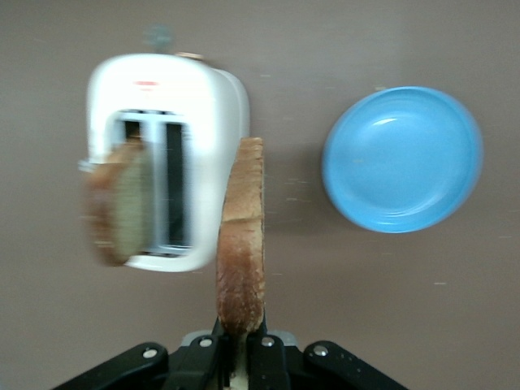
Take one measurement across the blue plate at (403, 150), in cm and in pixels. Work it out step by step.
Real size: about 19.7 cm
Edge pixels: (402, 87), (402, 231)
Size in pixels = 231 - 87 = 144 px
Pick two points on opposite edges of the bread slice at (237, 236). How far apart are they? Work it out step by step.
Real size: about 1.7 cm
Edge pixels: (218, 236), (262, 236)
Size in pixels = 262 - 218 = 44 px
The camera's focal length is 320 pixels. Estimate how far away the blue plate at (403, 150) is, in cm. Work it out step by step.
Distance = focal length * real size / size in pixels = 320 * 19.7 / 144 = 43.8 cm
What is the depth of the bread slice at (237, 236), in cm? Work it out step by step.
Distance = focal length * real size / size in pixels = 320 * 1.7 / 44 = 12.4 cm
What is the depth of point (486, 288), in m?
0.485
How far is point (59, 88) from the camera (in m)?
0.452
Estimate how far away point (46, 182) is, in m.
0.495
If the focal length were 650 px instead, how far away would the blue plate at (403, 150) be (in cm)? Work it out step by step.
Distance = focal length * real size / size in pixels = 650 * 19.7 / 144 = 88.9 cm
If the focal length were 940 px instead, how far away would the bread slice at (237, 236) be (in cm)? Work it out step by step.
Distance = focal length * real size / size in pixels = 940 * 1.7 / 44 = 36.3 cm
